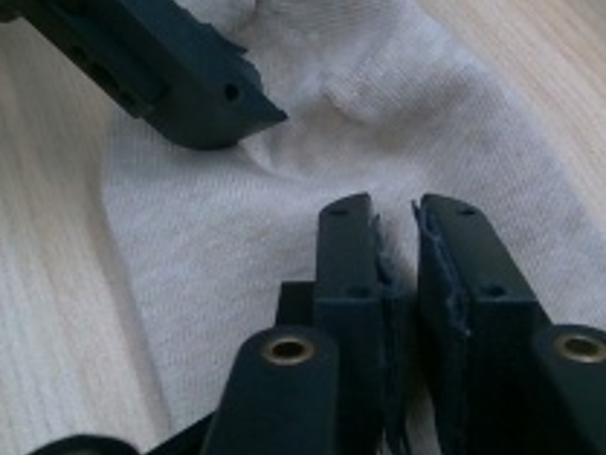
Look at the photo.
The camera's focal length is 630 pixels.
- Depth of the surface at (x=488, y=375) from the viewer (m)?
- 0.07 m, roughly.
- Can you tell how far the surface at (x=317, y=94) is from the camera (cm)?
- About 11 cm from the camera.
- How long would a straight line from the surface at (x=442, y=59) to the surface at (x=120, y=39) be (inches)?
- approx 2 in
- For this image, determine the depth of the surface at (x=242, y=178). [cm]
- About 11 cm from the camera.
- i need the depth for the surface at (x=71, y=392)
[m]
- Maybe 0.11 m.
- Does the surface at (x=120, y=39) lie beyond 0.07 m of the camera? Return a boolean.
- true
